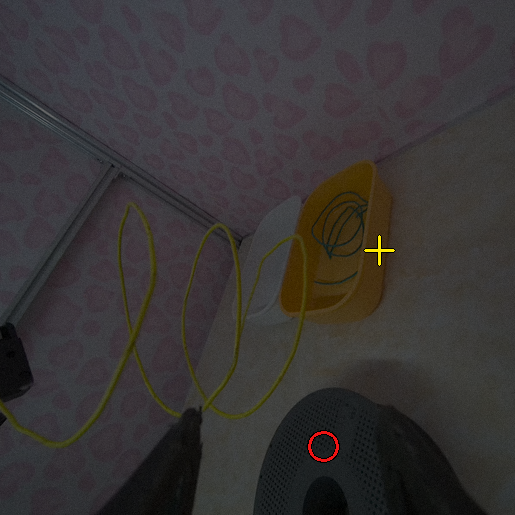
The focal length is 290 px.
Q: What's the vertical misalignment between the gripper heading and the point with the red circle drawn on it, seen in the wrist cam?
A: Down: 19 centimetres.
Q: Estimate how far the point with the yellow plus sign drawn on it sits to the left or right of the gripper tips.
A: Right: 13 centimetres.
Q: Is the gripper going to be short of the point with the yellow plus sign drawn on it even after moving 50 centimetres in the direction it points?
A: No.
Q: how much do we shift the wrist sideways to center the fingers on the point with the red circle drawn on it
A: Right: 4 centimetres.
